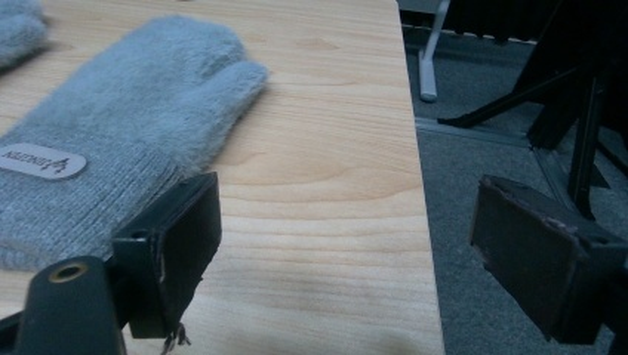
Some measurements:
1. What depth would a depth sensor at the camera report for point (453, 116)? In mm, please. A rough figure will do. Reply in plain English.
Point (453, 116) sits about 1265 mm away.
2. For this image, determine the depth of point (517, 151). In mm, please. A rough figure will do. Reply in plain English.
The camera is 1129 mm from point (517, 151).
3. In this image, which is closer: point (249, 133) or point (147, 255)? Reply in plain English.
Point (147, 255) is nearer.
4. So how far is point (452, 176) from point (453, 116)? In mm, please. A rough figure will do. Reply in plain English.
I get 361 mm.
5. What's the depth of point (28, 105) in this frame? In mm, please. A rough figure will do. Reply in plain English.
Looks like 202 mm.
